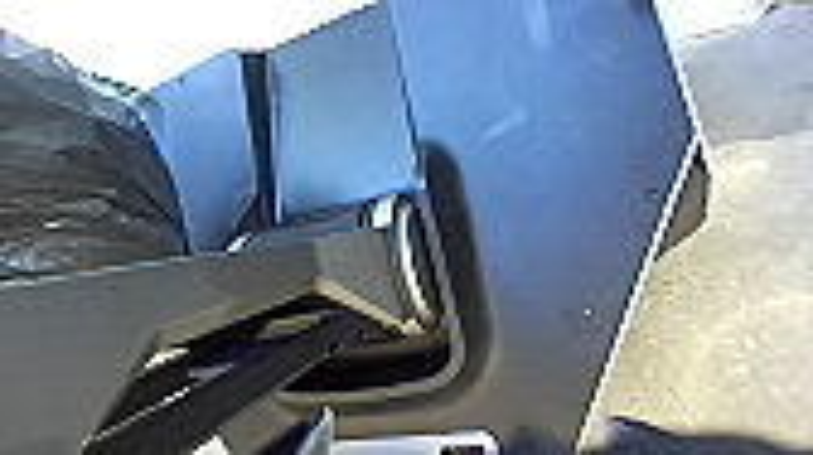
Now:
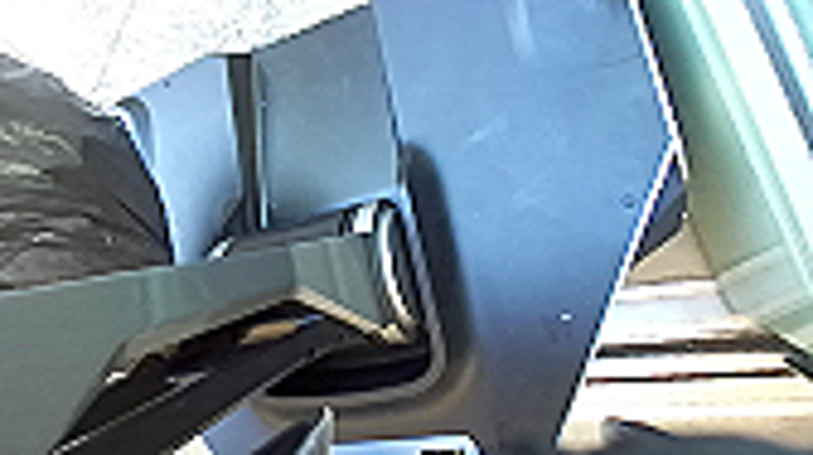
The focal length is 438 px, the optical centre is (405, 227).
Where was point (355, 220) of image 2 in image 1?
[375, 213]
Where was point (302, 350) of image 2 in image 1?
[323, 345]
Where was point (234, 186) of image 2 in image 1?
[249, 181]
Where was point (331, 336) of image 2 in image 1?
[351, 331]
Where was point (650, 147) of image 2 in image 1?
[674, 140]
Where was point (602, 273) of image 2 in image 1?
[625, 265]
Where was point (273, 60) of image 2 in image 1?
[286, 59]
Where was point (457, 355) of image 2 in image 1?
[476, 350]
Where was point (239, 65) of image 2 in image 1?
[253, 64]
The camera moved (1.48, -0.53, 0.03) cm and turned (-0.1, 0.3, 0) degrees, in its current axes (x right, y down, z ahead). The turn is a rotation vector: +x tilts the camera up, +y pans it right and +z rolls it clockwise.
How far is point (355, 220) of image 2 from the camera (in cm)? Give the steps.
In image 1: (375, 213)
Lens distortion: small
Without the rotation = (375, 213) rotated by (0.1, -0.3, 0) degrees = (373, 212)
Shift in x = 373 - 355 = 18 px
Pixels from centre = 373 - 405 = -32 px
Depth = (focal length * move right - pixels from centre * move ahead) / shift = (438 * 1.48 - (-32) * 0.03) / 18 = (648.24 - (-0.96)) / 18 = 649.2 / 18 = 36.1 cm
